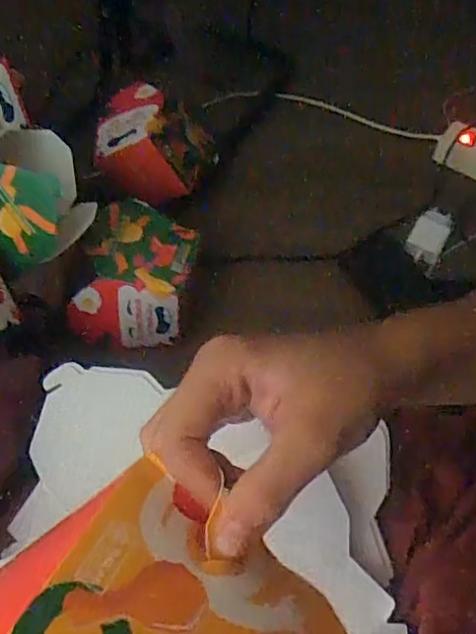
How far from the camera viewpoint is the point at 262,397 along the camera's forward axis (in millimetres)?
236

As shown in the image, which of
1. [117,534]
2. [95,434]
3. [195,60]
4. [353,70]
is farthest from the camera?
[195,60]

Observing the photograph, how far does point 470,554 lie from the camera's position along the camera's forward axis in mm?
353

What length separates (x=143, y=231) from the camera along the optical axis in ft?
1.997

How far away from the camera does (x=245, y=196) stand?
779mm

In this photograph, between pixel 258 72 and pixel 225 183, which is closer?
pixel 225 183

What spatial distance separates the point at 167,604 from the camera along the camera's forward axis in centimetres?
19.2

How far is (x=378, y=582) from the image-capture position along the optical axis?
0.381 m

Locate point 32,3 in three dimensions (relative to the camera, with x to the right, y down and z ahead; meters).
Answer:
(-0.394, -0.601, 1.089)

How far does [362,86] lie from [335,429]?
2.434 feet

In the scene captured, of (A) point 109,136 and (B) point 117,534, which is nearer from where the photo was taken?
(B) point 117,534

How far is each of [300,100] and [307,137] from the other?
0.061 m

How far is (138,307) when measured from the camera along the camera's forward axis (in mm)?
601

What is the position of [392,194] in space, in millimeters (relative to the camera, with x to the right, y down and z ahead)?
(219, -175, 840)

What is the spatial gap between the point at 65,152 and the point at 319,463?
45.7 centimetres

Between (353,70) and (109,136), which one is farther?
(353,70)

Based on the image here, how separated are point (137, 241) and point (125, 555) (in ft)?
1.425

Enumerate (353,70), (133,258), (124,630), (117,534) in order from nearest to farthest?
(124,630) < (117,534) < (133,258) < (353,70)

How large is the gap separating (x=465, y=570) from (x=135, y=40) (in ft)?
3.023

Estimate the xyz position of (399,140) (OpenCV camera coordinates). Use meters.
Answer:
(0.238, -0.262, 0.869)

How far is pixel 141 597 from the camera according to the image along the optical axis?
0.620 ft

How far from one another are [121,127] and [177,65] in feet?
1.295

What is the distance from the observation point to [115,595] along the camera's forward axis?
0.610ft
